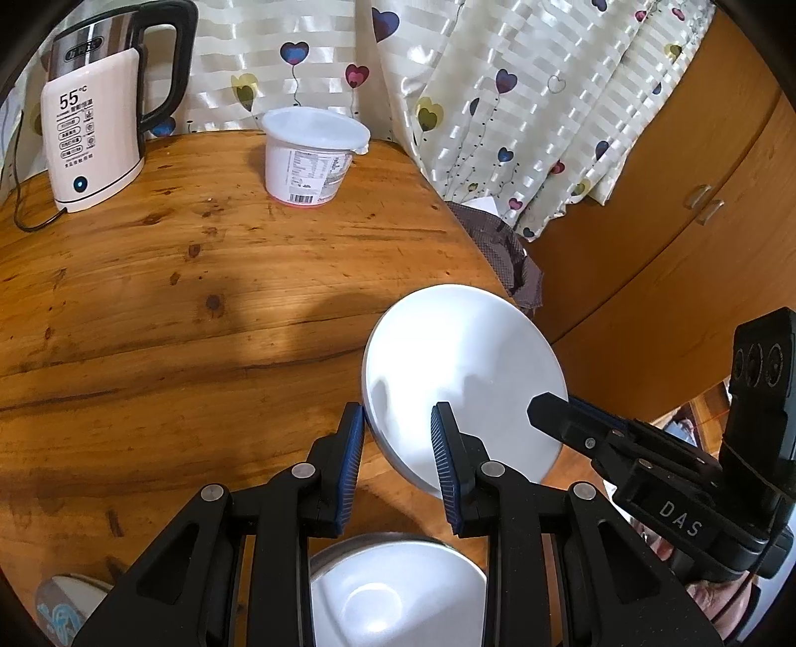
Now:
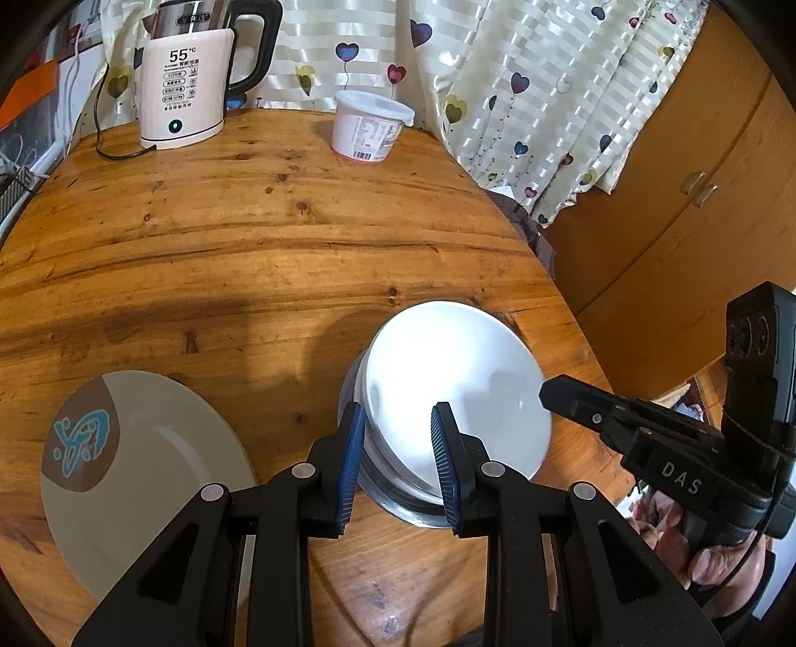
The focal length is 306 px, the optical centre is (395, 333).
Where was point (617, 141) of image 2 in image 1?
[614, 148]
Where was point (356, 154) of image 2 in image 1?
[294, 198]
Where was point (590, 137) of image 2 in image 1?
[584, 143]
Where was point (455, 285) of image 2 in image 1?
hidden
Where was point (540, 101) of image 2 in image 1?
[529, 102]
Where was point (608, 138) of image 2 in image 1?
[605, 144]
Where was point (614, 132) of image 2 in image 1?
[612, 138]
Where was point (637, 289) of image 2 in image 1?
[630, 311]
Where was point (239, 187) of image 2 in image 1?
[140, 277]
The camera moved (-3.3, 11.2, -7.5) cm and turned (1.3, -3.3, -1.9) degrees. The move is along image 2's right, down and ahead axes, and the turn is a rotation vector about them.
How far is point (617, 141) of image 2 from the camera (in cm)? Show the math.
Same point in image 1: (614, 148)
Lens distortion: too large to triangulate
Depth ≈ 59.6 cm
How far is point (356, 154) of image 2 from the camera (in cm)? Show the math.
Same point in image 1: (294, 198)
Lens distortion: too large to triangulate
Depth ≈ 37.8 cm
